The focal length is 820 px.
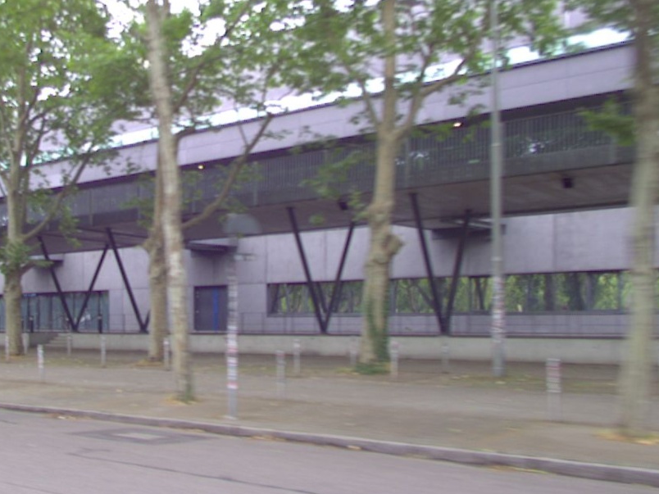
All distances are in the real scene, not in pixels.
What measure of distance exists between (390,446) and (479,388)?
7.65m

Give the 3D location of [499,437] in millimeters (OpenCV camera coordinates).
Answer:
(2166, 2425, 11126)

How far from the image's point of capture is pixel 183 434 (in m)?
11.8

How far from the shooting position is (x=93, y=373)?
74.8 ft

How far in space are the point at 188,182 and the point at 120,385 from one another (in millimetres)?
9577

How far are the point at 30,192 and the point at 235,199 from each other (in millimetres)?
8052

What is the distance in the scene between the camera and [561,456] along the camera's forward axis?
9776 millimetres

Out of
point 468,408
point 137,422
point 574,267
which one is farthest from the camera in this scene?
point 574,267

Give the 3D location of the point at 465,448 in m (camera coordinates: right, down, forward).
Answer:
(1.62, 2.40, 10.32)

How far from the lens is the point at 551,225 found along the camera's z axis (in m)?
37.4

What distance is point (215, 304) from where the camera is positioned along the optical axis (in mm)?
46833

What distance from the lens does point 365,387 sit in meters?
18.1

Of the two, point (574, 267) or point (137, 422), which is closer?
point (137, 422)

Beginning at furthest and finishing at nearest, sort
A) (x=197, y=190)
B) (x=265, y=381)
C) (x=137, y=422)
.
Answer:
1. (x=197, y=190)
2. (x=265, y=381)
3. (x=137, y=422)

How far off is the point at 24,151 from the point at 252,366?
40.9 feet

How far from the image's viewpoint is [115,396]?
53.6 feet

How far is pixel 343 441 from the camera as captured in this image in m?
11.0

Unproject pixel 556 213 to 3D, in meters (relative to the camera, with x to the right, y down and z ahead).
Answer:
(8.07, -1.14, 32.28)

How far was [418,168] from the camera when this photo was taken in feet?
89.2

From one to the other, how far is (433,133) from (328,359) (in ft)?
27.5

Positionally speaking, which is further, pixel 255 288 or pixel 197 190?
pixel 255 288

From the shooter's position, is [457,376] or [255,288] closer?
[457,376]

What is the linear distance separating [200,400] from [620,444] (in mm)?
7278
